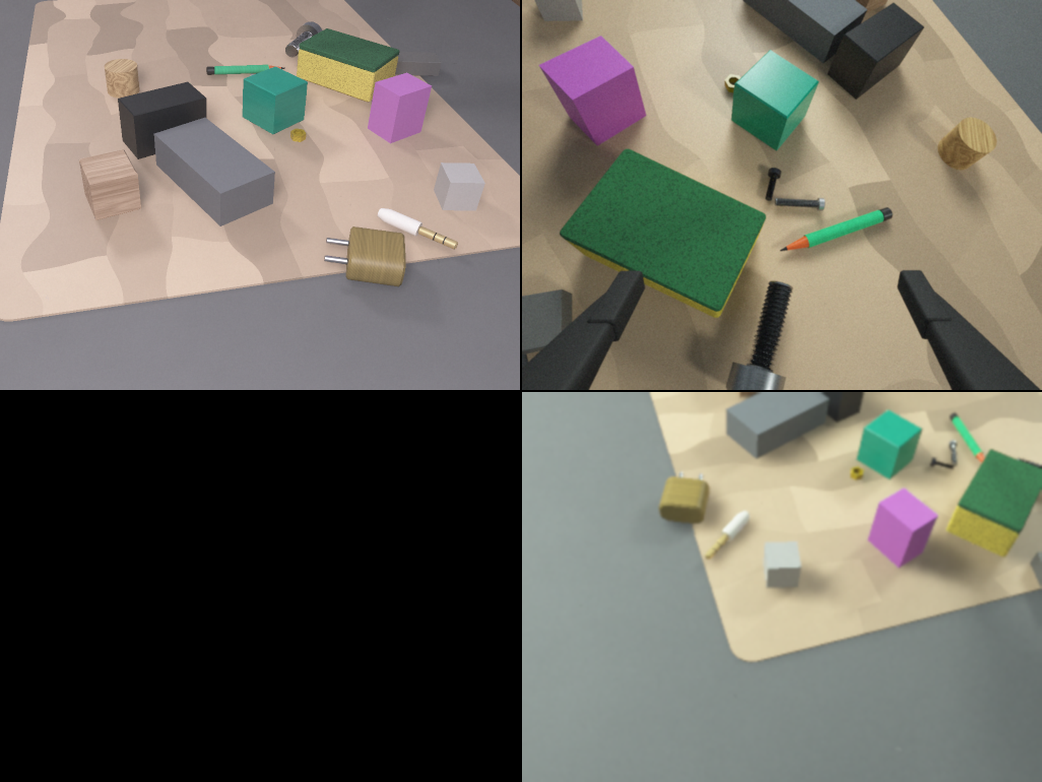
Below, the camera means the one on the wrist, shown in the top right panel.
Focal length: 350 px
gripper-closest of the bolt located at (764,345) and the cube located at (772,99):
The bolt
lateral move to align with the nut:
Left 0.034m
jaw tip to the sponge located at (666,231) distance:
0.081m
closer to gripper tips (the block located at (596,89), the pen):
The pen
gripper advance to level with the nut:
0.192m
